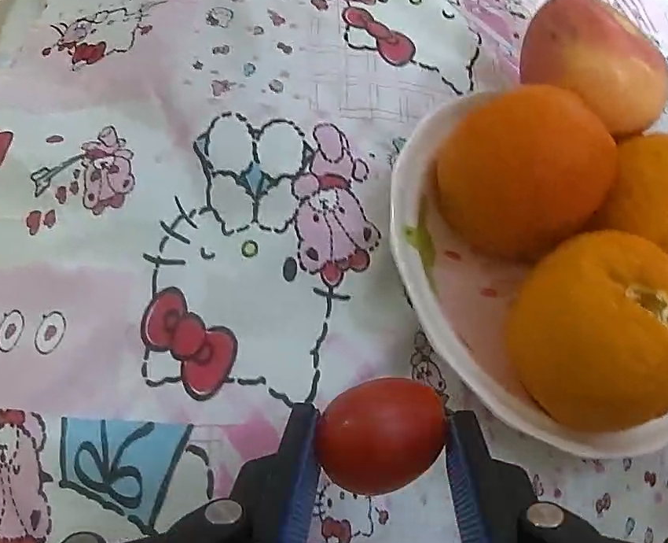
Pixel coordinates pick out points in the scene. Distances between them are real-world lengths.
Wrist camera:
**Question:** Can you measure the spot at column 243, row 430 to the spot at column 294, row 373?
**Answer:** Best guess: 29 mm.

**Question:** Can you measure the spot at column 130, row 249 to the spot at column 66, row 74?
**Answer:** Best guess: 127 mm.

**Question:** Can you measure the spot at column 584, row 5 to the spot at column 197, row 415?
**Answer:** Best guess: 249 mm.

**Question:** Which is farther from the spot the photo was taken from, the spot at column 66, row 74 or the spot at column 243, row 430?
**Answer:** The spot at column 66, row 74, by depth.

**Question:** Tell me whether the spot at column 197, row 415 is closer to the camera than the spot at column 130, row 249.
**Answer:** Yes.

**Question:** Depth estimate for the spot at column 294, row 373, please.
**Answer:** Roughly 181 mm.

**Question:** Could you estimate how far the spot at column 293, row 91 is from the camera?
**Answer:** Approximately 240 mm.

